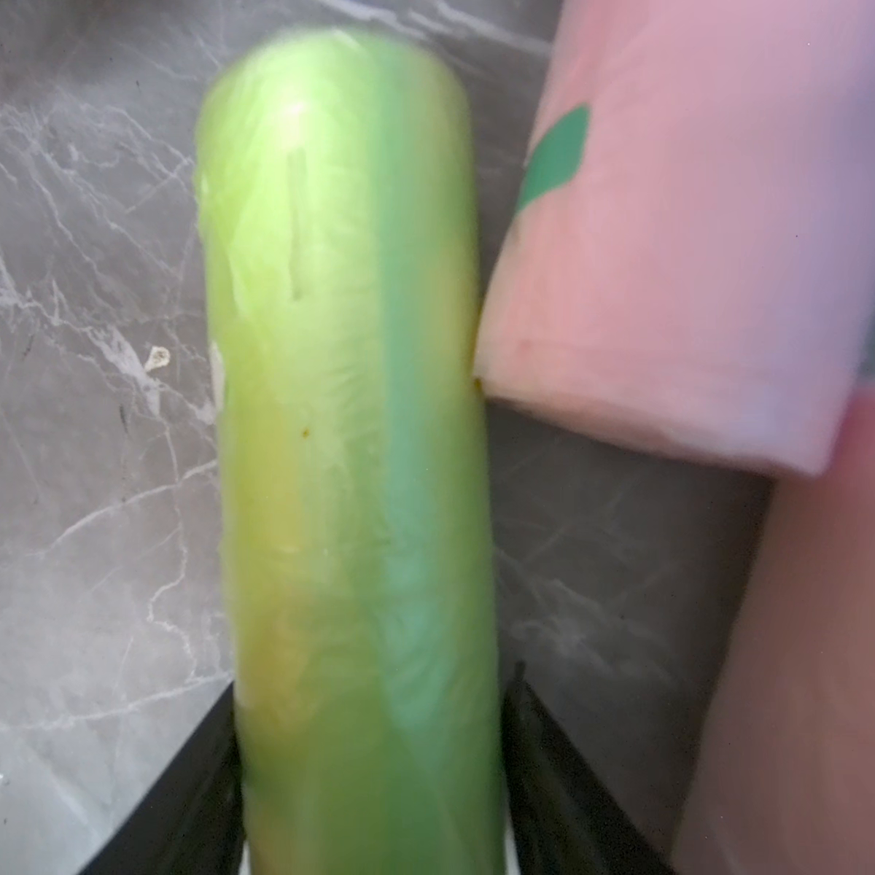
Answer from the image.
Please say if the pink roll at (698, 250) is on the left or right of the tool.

Right

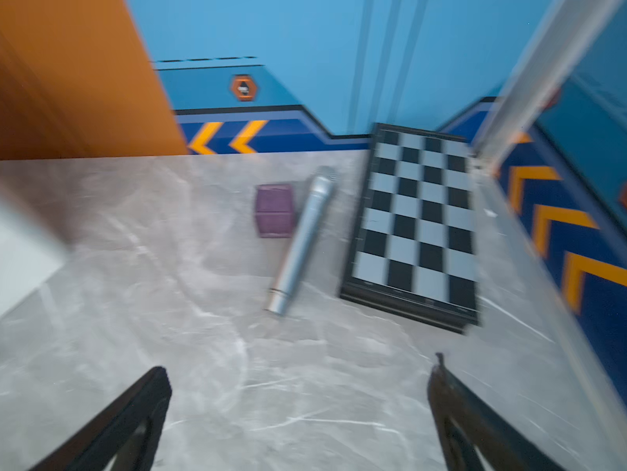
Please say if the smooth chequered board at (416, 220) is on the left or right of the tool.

Right

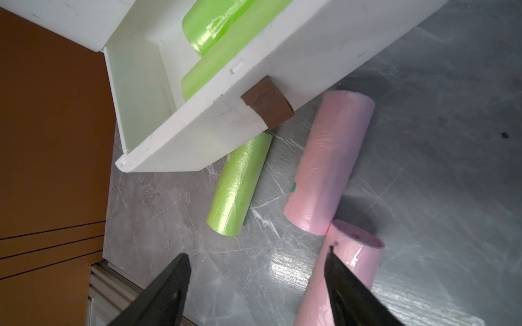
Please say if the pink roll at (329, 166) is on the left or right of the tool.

Right

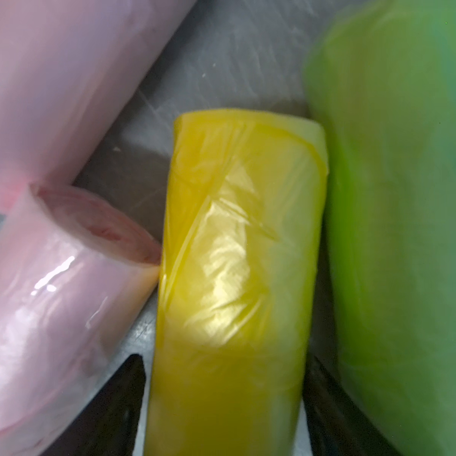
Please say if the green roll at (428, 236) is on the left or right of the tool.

Right

